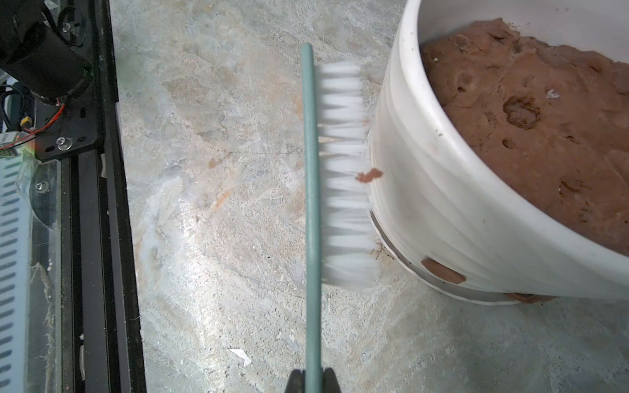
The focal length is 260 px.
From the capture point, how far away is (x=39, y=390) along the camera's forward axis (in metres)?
0.231

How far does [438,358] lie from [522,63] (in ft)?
0.746

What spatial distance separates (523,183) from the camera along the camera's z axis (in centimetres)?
14.1

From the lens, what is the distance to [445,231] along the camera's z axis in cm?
12.8

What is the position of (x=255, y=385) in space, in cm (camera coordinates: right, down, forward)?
(-5.4, 15.8, 23.8)

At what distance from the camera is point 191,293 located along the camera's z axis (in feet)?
0.826

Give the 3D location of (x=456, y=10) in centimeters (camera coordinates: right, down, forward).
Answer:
(8.9, -11.0, 16.2)

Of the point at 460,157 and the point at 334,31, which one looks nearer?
the point at 460,157

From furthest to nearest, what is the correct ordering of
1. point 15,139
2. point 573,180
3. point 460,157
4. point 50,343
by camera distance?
1. point 15,139
2. point 50,343
3. point 573,180
4. point 460,157

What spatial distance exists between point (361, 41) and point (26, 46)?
0.358 metres

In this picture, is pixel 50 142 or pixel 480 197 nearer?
pixel 480 197

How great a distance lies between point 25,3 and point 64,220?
195 millimetres

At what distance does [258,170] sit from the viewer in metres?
0.278

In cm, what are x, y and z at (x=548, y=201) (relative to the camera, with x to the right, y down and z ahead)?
(12.0, 0.2, 13.9)

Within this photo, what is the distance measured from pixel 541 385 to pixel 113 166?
0.464m

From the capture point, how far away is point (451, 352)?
0.243m

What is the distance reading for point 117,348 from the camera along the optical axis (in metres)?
0.245

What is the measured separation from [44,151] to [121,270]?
0.156m

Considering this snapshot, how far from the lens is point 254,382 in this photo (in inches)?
9.39

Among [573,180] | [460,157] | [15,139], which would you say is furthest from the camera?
[15,139]

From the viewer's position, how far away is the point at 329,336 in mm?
245

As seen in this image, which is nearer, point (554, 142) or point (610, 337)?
point (554, 142)

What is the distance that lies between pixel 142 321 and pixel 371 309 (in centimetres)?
22.0
